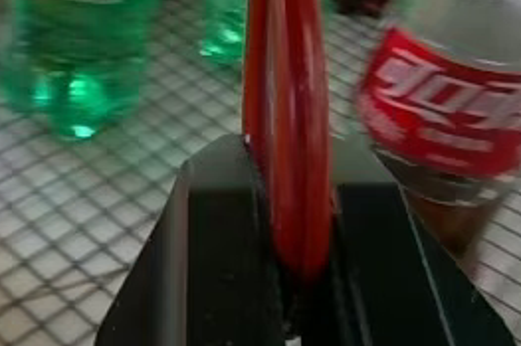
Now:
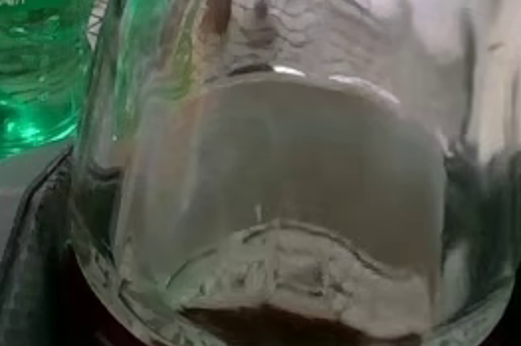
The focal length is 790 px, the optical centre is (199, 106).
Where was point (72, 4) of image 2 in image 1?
out of view
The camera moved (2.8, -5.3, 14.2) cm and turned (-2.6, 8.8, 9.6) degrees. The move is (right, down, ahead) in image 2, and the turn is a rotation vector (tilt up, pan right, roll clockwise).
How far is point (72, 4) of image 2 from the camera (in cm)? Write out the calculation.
In image 1: out of view, so can't triangulate
Estimated depth: about 20.3 cm
